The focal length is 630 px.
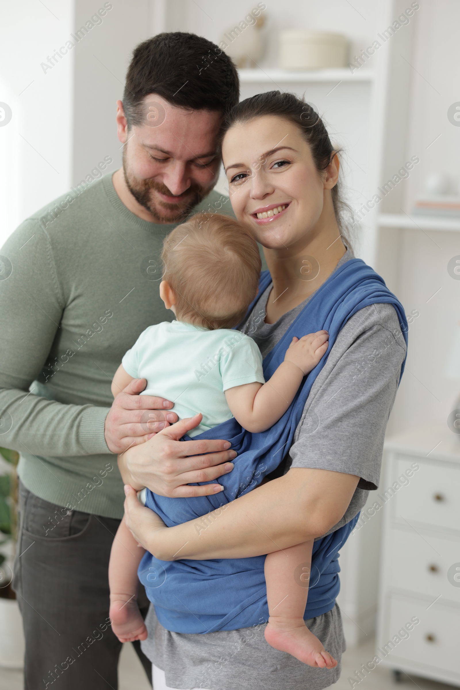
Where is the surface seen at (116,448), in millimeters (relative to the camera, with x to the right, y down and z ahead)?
(-224, 206, 1245)

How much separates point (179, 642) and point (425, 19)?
259 centimetres

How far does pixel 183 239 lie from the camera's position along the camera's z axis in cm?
114

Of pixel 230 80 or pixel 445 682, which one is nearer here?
pixel 230 80

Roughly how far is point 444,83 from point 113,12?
1419 millimetres

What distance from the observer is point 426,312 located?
2785 mm

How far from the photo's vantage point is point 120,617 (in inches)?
49.5

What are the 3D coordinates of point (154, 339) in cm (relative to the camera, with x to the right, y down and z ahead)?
(-14, -1, 119)

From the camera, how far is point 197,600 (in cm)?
105

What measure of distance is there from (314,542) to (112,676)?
0.80m

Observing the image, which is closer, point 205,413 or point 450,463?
point 205,413

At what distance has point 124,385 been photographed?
4.19 ft

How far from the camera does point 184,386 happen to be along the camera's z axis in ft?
3.72

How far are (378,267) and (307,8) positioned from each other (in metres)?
1.24

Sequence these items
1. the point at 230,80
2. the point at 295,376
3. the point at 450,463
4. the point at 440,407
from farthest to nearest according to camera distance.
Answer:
the point at 440,407 → the point at 450,463 → the point at 230,80 → the point at 295,376

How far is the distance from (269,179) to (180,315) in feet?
0.97

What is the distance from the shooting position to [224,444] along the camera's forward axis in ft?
3.61

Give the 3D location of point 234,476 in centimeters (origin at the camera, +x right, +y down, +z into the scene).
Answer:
(1, 22, 107)

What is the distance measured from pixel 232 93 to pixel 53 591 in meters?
1.21

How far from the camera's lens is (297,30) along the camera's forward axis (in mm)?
2801

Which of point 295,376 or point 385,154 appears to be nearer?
point 295,376

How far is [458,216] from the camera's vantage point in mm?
2471

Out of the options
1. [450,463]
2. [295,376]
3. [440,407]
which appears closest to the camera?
[295,376]
